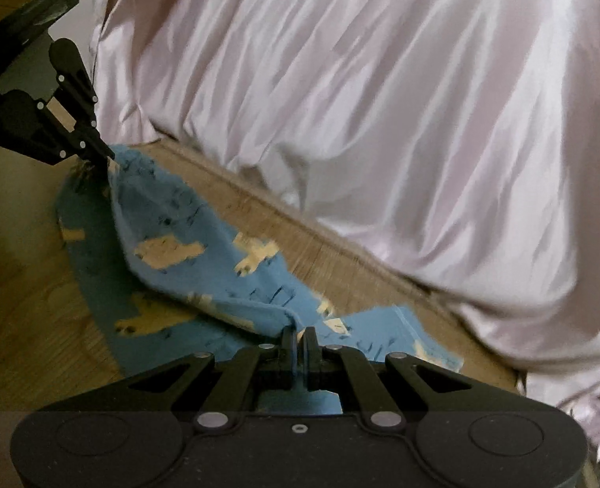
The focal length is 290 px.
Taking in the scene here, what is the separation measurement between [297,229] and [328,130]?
0.528 ft

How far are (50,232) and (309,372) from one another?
0.251 m

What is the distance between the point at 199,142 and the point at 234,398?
54.8 cm

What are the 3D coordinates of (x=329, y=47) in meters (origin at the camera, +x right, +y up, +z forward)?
(0.051, 0.353, 0.438)

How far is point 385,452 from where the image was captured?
43 mm

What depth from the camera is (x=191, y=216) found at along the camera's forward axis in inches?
11.91

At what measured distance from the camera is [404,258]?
18.66 inches

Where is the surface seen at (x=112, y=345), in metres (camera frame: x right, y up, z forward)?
(-0.120, -0.062, 0.151)

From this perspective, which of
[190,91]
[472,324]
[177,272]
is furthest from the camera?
[190,91]

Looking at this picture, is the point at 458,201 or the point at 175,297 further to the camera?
the point at 458,201

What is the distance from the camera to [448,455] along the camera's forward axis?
39mm

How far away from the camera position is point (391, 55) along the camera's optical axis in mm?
370

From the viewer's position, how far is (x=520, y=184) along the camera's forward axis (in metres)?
0.369

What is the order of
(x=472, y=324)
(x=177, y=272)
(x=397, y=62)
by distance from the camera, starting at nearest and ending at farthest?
(x=177, y=272), (x=397, y=62), (x=472, y=324)

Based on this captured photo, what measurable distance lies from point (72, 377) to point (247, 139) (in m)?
0.482

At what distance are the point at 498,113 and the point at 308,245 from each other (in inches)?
15.28

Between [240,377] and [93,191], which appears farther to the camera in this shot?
[93,191]

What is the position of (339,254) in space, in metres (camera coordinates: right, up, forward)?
(0.061, -0.015, 0.449)

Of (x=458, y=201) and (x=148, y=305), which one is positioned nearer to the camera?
(x=148, y=305)

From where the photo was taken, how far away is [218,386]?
0.066 meters

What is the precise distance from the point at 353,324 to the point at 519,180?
1.196 feet

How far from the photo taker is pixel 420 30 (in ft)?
1.102

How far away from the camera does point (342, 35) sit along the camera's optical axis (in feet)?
1.348
